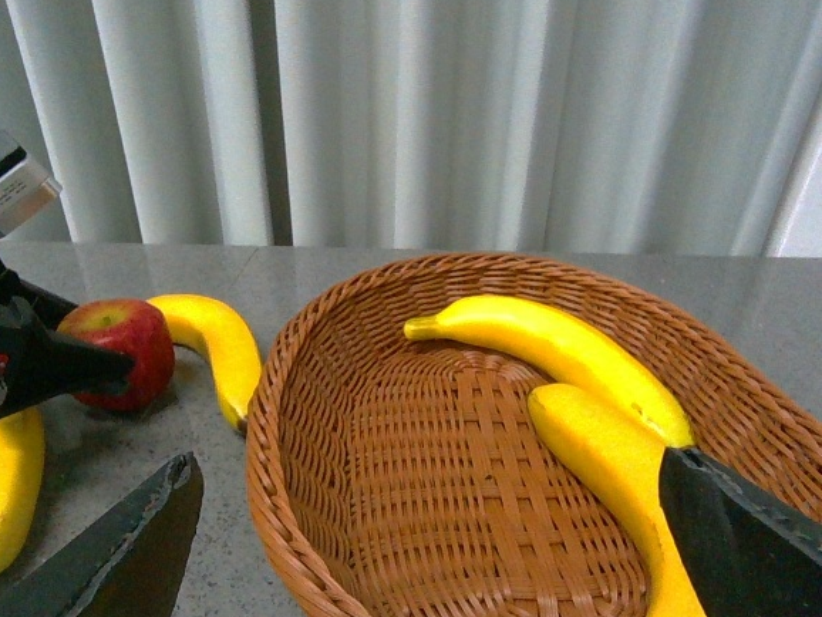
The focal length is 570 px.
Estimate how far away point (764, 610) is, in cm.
7.7
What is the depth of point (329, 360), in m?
0.357
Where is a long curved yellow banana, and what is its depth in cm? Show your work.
Pixel: (535, 331)
Endpoints: (446, 308), (679, 404)
Apparent span = sqrt((679 - 446)^2 + (404 - 308)^2) = 252 px
Physical span ≈ 15.9 cm
Depth = focal length * physical span / apparent span = 570 * 15.9 / 252 = 36.0 cm
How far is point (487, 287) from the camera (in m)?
0.421
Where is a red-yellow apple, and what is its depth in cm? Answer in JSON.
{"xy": [125, 324], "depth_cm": 35.2}
